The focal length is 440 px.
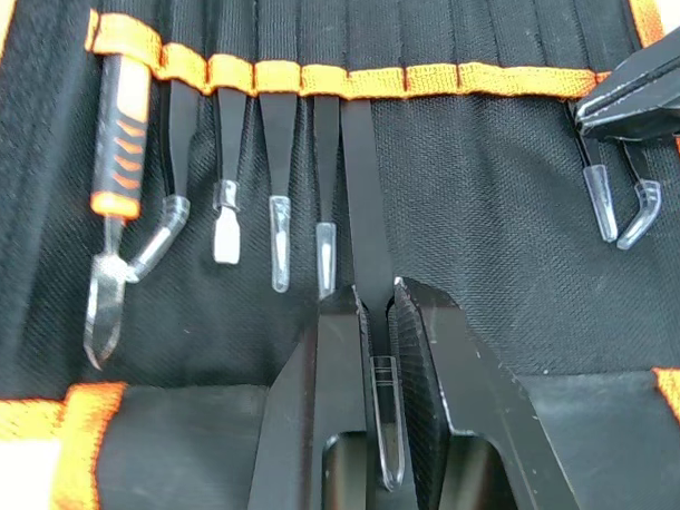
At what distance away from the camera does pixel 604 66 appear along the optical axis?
0.146 m

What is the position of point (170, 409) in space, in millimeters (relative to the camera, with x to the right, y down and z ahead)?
(-39, 35, 100)

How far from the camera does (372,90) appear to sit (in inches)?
5.22

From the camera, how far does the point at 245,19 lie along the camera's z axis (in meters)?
0.134

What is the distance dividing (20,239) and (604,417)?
5.85 inches

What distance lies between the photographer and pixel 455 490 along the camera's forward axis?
62mm

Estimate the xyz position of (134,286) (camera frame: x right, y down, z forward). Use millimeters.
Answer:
(-52, 8, 110)

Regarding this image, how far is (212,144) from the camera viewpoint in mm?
123

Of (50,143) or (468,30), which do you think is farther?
(468,30)

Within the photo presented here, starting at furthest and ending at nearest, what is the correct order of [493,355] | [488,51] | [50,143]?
[488,51] > [50,143] > [493,355]

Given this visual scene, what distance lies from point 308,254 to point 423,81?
0.066m

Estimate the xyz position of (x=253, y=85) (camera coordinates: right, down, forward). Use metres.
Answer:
(-0.026, -0.050, 0.129)

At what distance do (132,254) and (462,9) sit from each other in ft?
0.422

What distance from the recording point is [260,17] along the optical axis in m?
0.134

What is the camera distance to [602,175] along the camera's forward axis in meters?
0.133

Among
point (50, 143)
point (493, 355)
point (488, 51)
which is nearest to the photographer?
point (493, 355)

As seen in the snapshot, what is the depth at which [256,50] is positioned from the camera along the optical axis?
0.432ft

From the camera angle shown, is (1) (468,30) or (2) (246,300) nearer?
(2) (246,300)

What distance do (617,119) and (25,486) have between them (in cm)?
17.6

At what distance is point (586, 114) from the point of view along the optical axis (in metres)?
0.135

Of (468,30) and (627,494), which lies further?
(468,30)

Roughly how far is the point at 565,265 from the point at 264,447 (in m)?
0.101

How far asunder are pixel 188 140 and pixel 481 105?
8.9 cm
